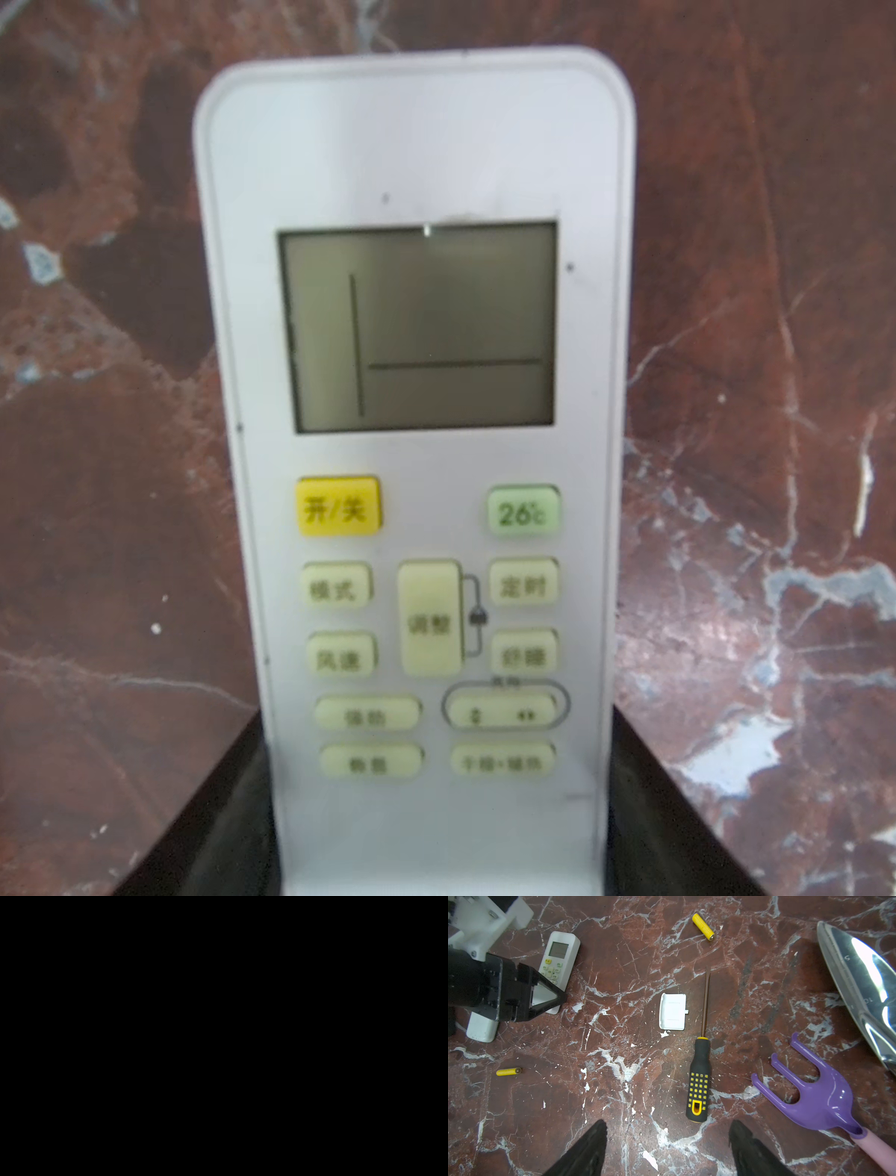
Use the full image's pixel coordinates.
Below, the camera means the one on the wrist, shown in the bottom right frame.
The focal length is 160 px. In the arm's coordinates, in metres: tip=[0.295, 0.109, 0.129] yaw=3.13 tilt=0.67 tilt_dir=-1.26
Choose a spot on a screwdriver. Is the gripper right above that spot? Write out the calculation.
Screwdriver: pixel (699, 1080)
Spot straight below the gripper: (686, 1092)
Error right in the image ≈ 0.018 m
Error up in the image ≈ 0.017 m
Image right, in the arm's axes = (cos(yaw), sin(yaw)) = (cos(3.13), sin(3.13)) = (-1.000, 0.012)
Image up, in the arm's axes = (-sin(yaw), cos(yaw)) = (-0.012, -1.000)
Move = error right × image right + error up × image up = 0.018 × (-1.000, 0.012) + 0.017 × (-0.012, -1.000) = (-0.018, -0.017) m
Goal = tip + move = (0.295, 0.109) + (-0.018, -0.017) = (0.277, 0.092) m
Distance to move = √((-0.018)² + (-0.017)²) = 0.025 m
Lined up (within 0.02 m)? 0.025 ≥ 0.02, so no
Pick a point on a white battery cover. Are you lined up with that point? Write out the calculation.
White battery cover: pixel (672, 1011)
Spot straight below the gripper: (686, 1092)
Error right in the image ≈ -0.017 m
Error up in the image ≈ 0.106 m
Image right, in the arm's axes = (cos(yaw), sin(yaw)) = (cos(3.13), sin(3.13)) = (-1.000, 0.012)
Image up, in the arm's axes = (-sin(yaw), cos(yaw)) = (-0.012, -1.000)
Move = error right × image right + error up × image up = -0.017 × (-1.000, 0.012) + 0.106 × (-0.012, -1.000) = (0.016, -0.106) m
Goal = tip + move = (0.295, 0.109) + (0.016, -0.106) = (0.311, 0.003) m
Distance to move = √(0.016² + (-0.106)²) = 0.107 m
Lined up (within 0.02 m)? 0.107 ≥ 0.02, so no
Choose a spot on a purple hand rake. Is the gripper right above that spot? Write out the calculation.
Purple hand rake: pixel (819, 1097)
Spot straight below the gripper: (686, 1092)
Error right in the image ≈ 0.144 m
Error up in the image ≈ 0.002 m
Image right, in the arm's axes = (cos(yaw), sin(yaw)) = (cos(3.13), sin(3.13)) = (-1.000, 0.012)
Image up, in the arm's axes = (-sin(yaw), cos(yaw)) = (-0.012, -1.000)
Move = error right × image right + error up × image up = 0.144 × (-1.000, 0.012) + 0.002 × (-0.012, -1.000) = (-0.144, 0.000) m
Goal = tip + move = (0.295, 0.109) + (-0.144, 0.000) = (0.151, 0.109) m
Distance to move = √((-0.144)² + 0.000²) = 0.144 m
Lined up (within 0.02 m)? 0.144 ≥ 0.02, so no
